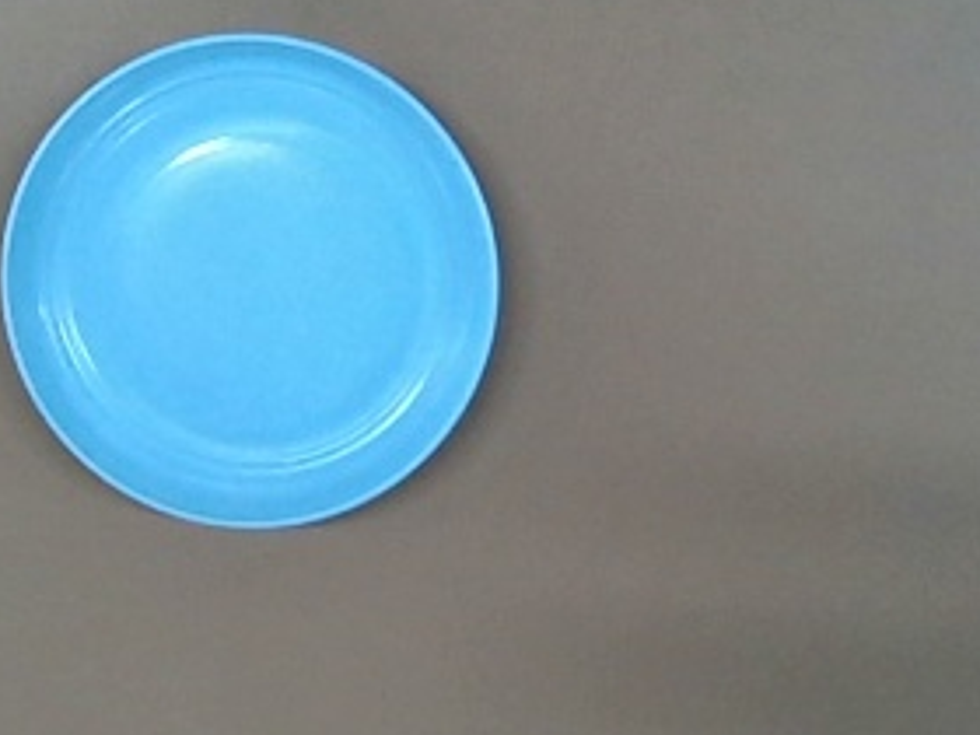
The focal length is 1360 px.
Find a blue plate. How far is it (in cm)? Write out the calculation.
Pixel: (246, 253)
Opposite edges: (5, 281), (498, 281)
Apparent size = 498 − 5 = 493 px
Real size ≈ 19.9 cm
Depth = focal length × real size / apparent size = 1360 × 19.9 / 493 = 54.9 cm
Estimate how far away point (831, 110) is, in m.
0.55
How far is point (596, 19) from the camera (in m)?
0.54
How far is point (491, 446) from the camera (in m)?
0.57
